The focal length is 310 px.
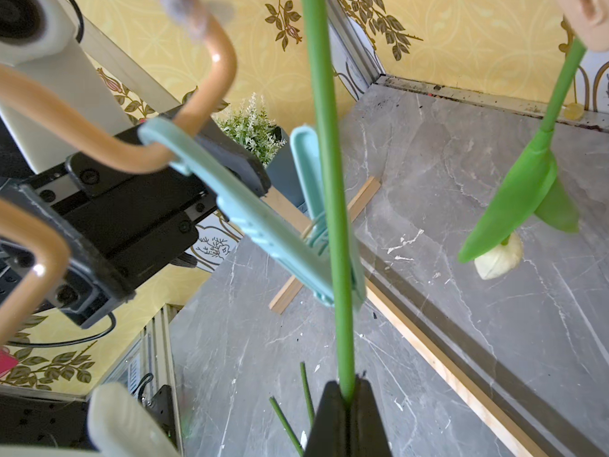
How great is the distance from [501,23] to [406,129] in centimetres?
20.9

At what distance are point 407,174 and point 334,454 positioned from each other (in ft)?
1.580

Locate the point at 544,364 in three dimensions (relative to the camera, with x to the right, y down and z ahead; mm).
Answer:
(230, 122, 270)

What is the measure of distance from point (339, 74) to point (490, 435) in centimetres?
69.9

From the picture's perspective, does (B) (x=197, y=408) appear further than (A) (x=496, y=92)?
Yes

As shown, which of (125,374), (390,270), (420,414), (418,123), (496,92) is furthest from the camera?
(125,374)

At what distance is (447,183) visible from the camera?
0.439 m

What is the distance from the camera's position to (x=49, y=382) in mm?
755

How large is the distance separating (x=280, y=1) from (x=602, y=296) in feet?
2.282

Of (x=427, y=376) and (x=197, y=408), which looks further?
(x=197, y=408)

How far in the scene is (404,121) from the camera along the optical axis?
1.866 feet

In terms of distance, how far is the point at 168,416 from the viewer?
1.828ft

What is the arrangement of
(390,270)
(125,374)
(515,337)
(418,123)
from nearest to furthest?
1. (515,337)
2. (390,270)
3. (418,123)
4. (125,374)

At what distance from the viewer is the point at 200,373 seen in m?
0.589

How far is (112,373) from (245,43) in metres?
0.752

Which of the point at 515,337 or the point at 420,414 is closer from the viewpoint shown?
the point at 515,337

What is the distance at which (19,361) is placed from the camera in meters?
0.713

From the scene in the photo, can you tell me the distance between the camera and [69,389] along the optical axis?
78.5 centimetres

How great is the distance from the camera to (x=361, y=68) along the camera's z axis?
0.711 meters

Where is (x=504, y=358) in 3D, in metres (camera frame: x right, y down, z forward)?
(0.205, 0.124, 0.293)

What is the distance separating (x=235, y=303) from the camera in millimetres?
625

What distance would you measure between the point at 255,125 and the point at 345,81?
300 millimetres

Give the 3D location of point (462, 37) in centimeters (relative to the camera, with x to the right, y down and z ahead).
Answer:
(24.9, -28.0, 44.9)
